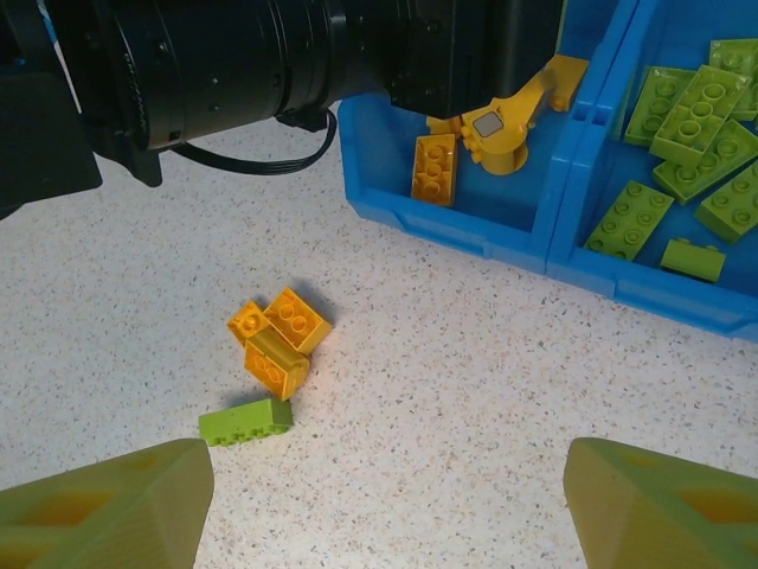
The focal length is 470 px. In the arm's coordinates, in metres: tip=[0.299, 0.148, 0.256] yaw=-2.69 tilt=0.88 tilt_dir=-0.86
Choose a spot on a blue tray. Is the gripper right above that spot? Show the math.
Blue tray: at (672, 44)
Where the gripper would land: (493, 469)
Error right in the picture ≈ 0.168 m
Error up in the picture ≈ 0.307 m
Picture right, in the arm's axes = (cos(yaw), sin(yaw)) = (cos(-2.69), sin(-2.69)) = (-0.900, -0.436)
Picture up, in the arm's axes = (-sin(yaw), cos(yaw)) = (0.436, -0.900)
Move = error right × picture right + error up × picture up = 0.168 × (-0.900, -0.436) + 0.307 × (0.436, -0.900) = (-0.017, -0.350) m
Goal = tip + move = (0.299, 0.148) + (-0.017, -0.350) = (0.282, -0.202) m
Length of the move = √((-0.017)² + (-0.350)²) = 0.350 m
Lined up (within 0.02 m)? 0.350 ≥ 0.02, so no
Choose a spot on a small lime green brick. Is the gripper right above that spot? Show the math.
Small lime green brick: at (258, 420)
Where the gripper would land: (493, 469)
Error right in the picture ≈ -0.163 m
Error up in the picture ≈ 0.035 m
Picture right, in the arm's axes = (cos(yaw), sin(yaw)) = (cos(-2.69), sin(-2.69)) = (-0.900, -0.436)
Picture up, in the arm's axes = (-sin(yaw), cos(yaw)) = (0.436, -0.900)
Move = error right × picture right + error up × picture up = -0.163 × (-0.900, -0.436) + 0.035 × (0.436, -0.900) = (0.162, 0.040) m
Goal = tip + move = (0.299, 0.148) + (0.162, 0.040) = (0.461, 0.188) m
Length of the move = √(0.162² + 0.040²) = 0.167 m
Lined up (within 0.02 m)? 0.167 ≥ 0.02, so no
